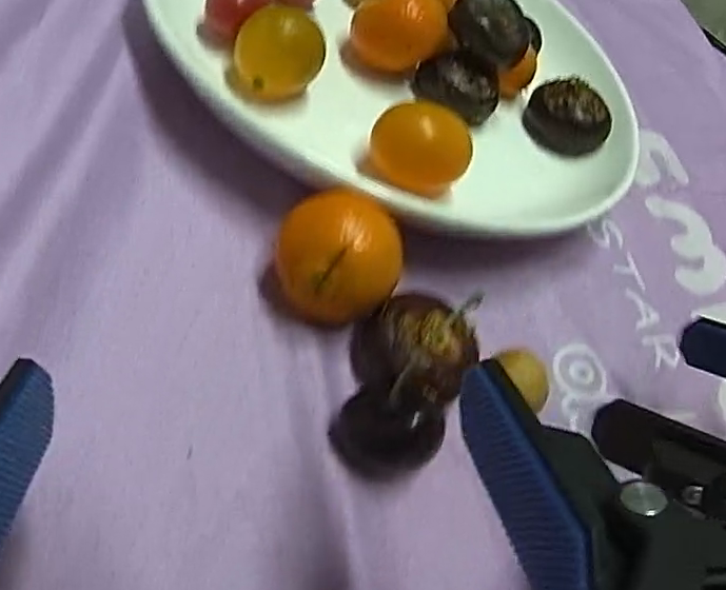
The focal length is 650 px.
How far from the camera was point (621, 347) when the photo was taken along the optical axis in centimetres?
26.3

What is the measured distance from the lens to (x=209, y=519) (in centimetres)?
16.5

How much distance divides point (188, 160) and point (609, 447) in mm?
173

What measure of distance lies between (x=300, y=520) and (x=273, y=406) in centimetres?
3.6

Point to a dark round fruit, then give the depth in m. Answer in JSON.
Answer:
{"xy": [412, 350], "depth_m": 0.199}

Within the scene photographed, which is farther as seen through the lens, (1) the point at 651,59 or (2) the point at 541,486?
(1) the point at 651,59

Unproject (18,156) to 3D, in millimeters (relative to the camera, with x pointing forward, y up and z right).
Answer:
(195, 45, -117)

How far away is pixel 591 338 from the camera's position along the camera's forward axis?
259 mm

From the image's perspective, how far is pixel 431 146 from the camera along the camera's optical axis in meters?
0.233

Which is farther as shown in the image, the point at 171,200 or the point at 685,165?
the point at 685,165

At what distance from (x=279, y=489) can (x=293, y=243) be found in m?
0.073

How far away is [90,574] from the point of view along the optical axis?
0.470ft

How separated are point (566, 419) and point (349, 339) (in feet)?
0.291

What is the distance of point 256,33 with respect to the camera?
0.231m

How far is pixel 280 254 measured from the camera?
0.196 metres

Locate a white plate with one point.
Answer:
(213, 76)

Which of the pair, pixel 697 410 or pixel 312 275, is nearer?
pixel 312 275

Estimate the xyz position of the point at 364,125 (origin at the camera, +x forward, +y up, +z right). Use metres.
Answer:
(0.269, 0.071, 0.001)

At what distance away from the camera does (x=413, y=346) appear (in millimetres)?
200

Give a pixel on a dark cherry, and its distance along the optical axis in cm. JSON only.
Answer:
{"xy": [385, 425], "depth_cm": 18.1}

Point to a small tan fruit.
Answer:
(525, 377)
